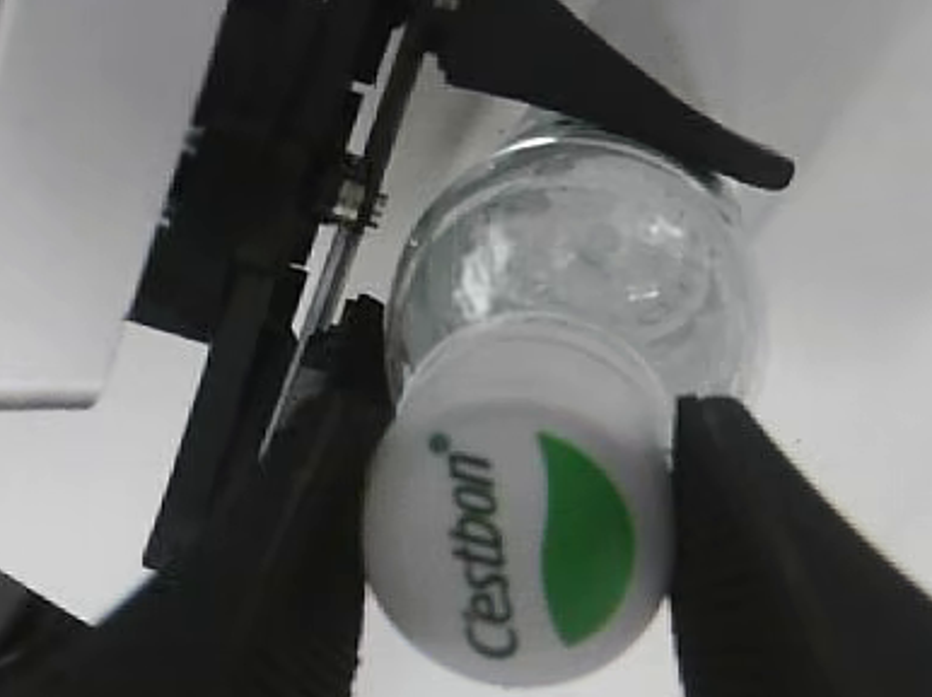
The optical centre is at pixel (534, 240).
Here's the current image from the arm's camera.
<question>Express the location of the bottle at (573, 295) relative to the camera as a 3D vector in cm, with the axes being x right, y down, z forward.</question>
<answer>(0.5, 0.8, 16.9)</answer>
